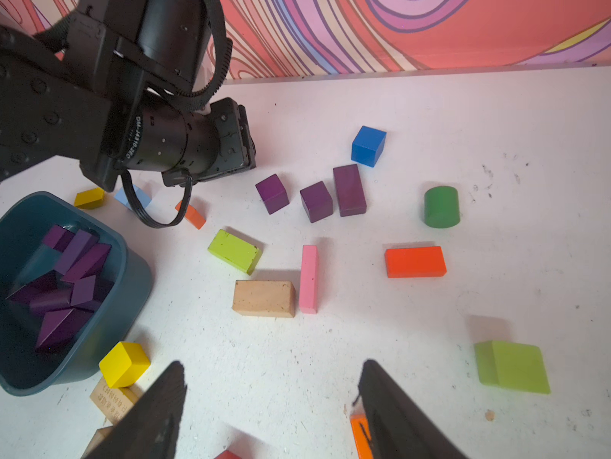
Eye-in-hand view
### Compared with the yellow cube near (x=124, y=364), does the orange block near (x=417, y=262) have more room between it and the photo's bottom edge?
yes

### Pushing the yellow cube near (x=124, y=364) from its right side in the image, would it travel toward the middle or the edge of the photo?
the edge

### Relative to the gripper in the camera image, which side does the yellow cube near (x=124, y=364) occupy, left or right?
left

